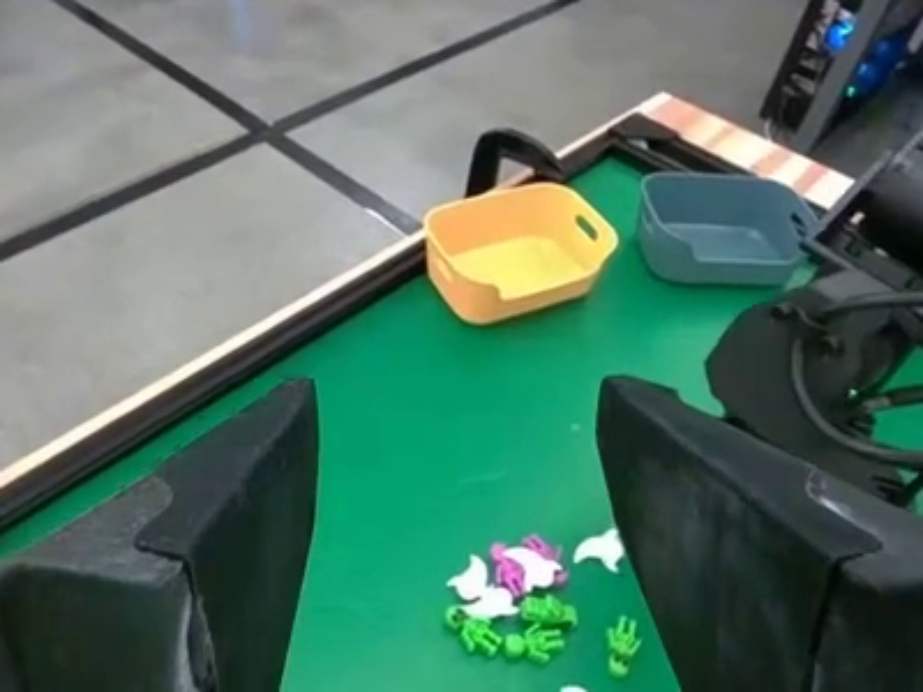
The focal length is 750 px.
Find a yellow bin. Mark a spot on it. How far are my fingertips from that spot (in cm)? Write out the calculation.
Where the fingertips would meet: pixel (459, 415), depth ≈ 11.0 cm
Yellow bin: pixel (524, 243), depth ≈ 71.5 cm
Ahead = object depth - fingertip depth = 71.5 - 11.0 = 60.5 cm
Right of the fingertips ≈ 11.9 cm
Down from the fingertips ≈ -5.8 cm
Straight-line distance = sqrt(ahead^2 + right^2 + down^2) = sqrt(60.5^2 + 11.9^2 + (-5.8)^2) = 61.9 cm
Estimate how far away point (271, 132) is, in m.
2.580
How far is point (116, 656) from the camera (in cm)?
4.6
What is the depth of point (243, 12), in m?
3.278
